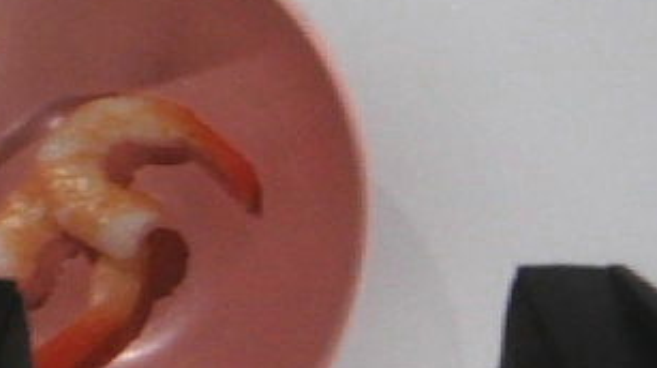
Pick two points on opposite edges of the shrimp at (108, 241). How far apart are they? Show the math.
True size ≈ 4.0 cm
Endpoints: (34, 168), (150, 282)
Size in pixels = √((150 - 34)² + (282 - 168)²) = 163 px
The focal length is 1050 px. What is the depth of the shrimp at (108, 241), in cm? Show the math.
Depth = focal length · true size / size in pixels = 1050 · 4.0 / 163 = 25.8 cm
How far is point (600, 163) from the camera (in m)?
0.278
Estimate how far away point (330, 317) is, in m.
0.216
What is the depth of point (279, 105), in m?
0.251
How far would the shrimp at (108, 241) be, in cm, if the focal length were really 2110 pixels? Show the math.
Depth = focal length · true size / size in pixels = 2110 · 4.0 / 163 = 51.8 cm
